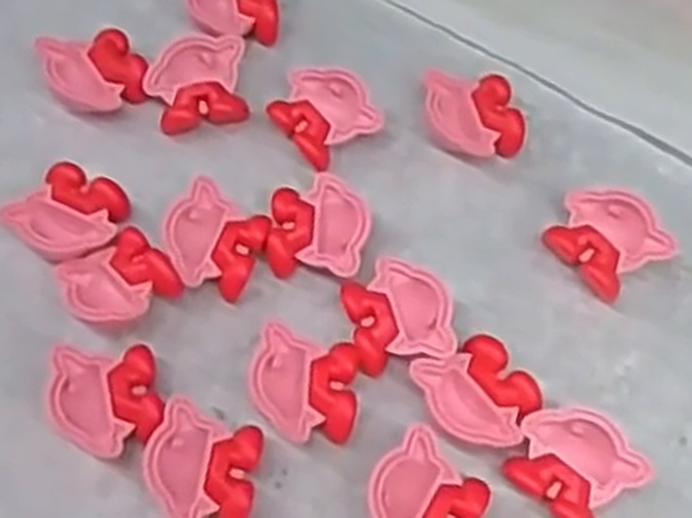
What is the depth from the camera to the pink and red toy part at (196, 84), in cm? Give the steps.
Edge pixels: (143, 82), (237, 82)
Actual span across the line of sight ≈ 3.4 cm
Span in pixels = 237 - 143 = 94 px
Focal length ≈ 1020 px
Distance = focal length · actual span / span in pixels = 1020 · 3.4 / 94 = 36.9 cm
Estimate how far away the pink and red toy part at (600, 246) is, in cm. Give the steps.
Edge pixels: (568, 193), (642, 266)
Actual span across the line of sight ≈ 3.6 cm
Span in pixels = √((642 - 568)² + (266 - 193)²) = 104 px
Distance = focal length · actual span / span in pixels = 1020 · 3.6 / 104 = 35.3 cm
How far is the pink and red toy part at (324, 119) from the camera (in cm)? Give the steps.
Edge pixels: (294, 69), (346, 142)
Actual span across the line of sight ≈ 3.2 cm
Span in pixels = √((346 - 294)² + (142 - 69)²) = 90 px
Distance = focal length · actual span / span in pixels = 1020 · 3.2 / 90 = 36.3 cm
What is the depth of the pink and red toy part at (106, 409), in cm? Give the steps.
Edge pixels: (46, 402), (165, 402)
Actual span across the line of sight ≈ 3.7 cm
Span in pixels = 165 - 46 = 119 px
Distance = focal length · actual span / span in pixels = 1020 · 3.7 / 119 = 31.7 cm
